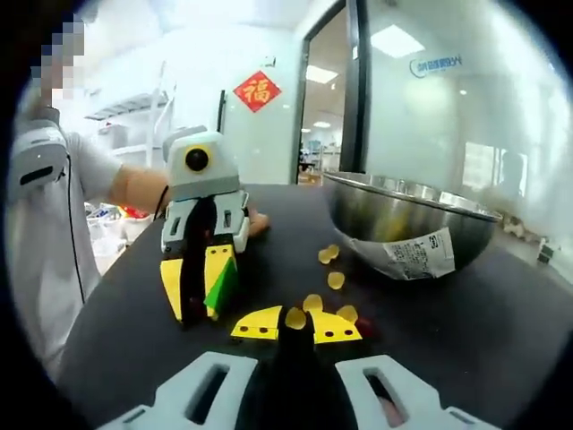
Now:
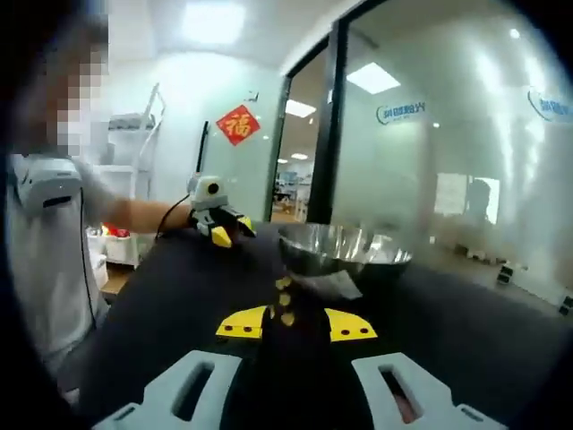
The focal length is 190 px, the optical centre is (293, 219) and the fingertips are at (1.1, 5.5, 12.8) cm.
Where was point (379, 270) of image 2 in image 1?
[472, 225]
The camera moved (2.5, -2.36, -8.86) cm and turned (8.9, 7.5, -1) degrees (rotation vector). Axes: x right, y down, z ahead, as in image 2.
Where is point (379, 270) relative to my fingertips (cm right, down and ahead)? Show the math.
Same point in image 1: (472, 225)
Lens distortion: too large to triangulate
Depth by eye ~ 18.0 cm
Right of the camera ~ 9.0 cm
Down from the camera ~ 5.4 cm
Offset = (right, down, depth) - fingertips = (9.0, 5.4, 18.0) - (1.1, 5.5, 12.8) = (7.9, -0.1, 5.2) cm
Would the fingertips close on that exact spot? no
